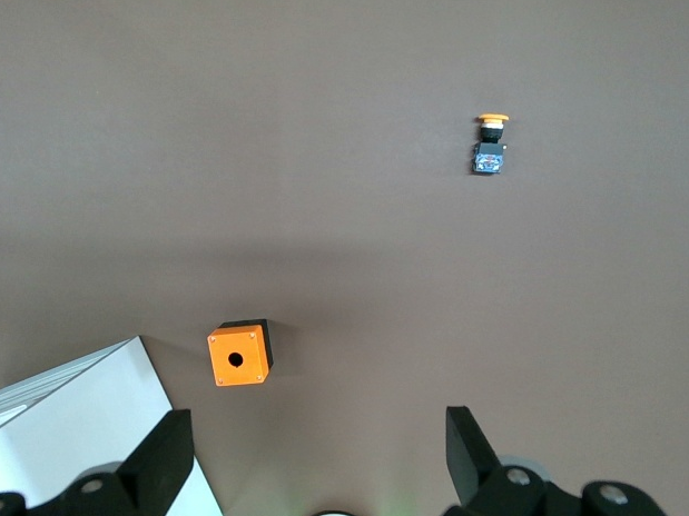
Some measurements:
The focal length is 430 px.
Guess how far point (33,27) is from the lens. -> about 24.6 in
Is the gap between the camera and point (189,156) smaller than 20 in? (Y/N) -> N
Point (473,405) is how far from point (382,217)? -> about 12.9 in
Let me know the depth of point (586,170). -> about 23.4 in
I'd like the distance from the camera to point (184,371). -> about 27.5 in
If I'm looking through this camera, how far away is point (473,405)? -> about 26.4 in
Find out if point (382,217) is farther than 10 in from the camera
(Y/N) -> Y
